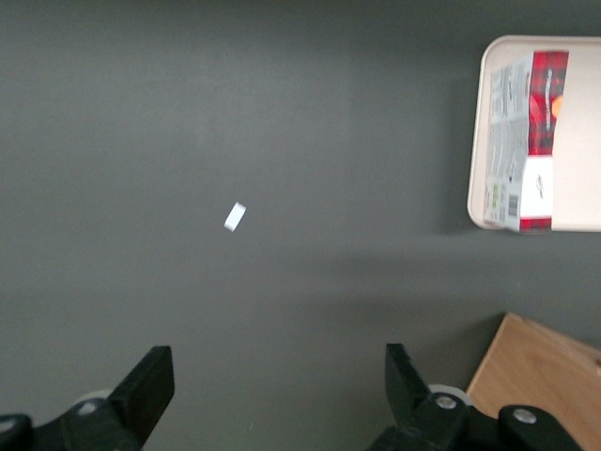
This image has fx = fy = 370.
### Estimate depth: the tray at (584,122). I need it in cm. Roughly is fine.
53 cm

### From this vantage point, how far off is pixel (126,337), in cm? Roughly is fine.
58 cm

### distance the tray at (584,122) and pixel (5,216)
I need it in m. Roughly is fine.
0.88 m

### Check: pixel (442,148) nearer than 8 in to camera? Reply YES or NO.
NO

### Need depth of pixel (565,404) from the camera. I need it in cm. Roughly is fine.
42 cm

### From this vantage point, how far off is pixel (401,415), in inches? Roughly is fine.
5 in

